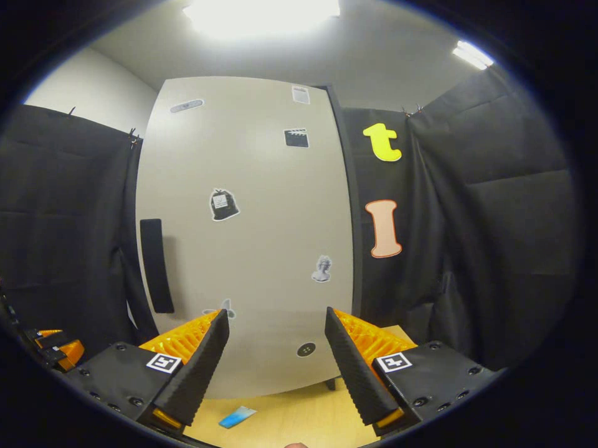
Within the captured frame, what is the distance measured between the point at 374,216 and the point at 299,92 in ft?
2.339

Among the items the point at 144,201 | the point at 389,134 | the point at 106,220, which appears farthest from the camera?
the point at 389,134

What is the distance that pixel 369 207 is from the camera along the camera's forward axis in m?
0.902

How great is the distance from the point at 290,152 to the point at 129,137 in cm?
110.6

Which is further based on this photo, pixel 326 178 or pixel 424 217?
pixel 424 217

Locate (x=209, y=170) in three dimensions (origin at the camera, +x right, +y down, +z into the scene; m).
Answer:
(-0.133, -0.094, 0.270)

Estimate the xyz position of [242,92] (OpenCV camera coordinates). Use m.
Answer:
(-0.100, -0.292, 0.294)

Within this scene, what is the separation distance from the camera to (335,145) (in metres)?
0.355

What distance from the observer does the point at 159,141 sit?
23.6 cm

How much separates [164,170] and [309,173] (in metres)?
0.239

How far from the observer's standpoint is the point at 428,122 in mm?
783

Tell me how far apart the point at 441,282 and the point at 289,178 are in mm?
950

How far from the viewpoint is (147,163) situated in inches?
9.00

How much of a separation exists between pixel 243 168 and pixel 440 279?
1017 millimetres

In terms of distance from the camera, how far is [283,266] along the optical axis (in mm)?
306

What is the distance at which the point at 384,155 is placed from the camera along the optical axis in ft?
3.060

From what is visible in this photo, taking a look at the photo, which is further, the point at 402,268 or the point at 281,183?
the point at 402,268

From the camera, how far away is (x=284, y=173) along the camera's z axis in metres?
0.316

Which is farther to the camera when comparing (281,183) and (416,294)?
(416,294)

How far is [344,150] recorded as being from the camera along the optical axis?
0.356 metres

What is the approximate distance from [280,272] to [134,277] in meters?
0.823

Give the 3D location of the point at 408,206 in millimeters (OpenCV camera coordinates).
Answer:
(551, -102, 890)

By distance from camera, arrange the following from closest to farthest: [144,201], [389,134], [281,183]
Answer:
1. [144,201]
2. [281,183]
3. [389,134]
